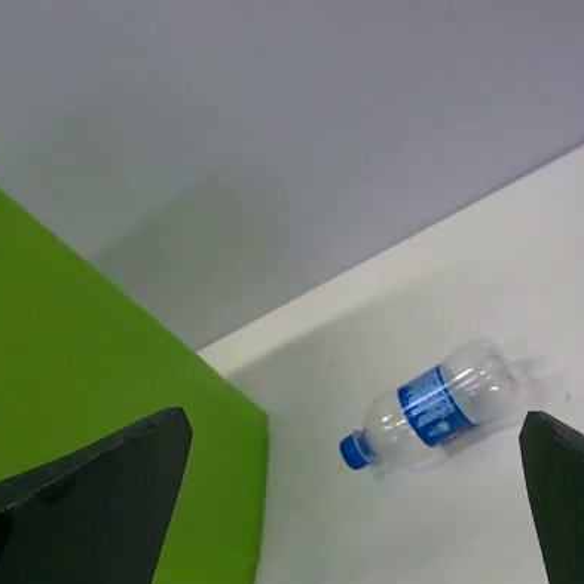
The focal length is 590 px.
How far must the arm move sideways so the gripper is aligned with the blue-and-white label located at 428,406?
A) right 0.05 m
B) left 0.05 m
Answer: A) right 0.05 m
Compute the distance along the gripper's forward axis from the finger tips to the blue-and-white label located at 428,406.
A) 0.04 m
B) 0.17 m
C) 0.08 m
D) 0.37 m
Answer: B) 0.17 m
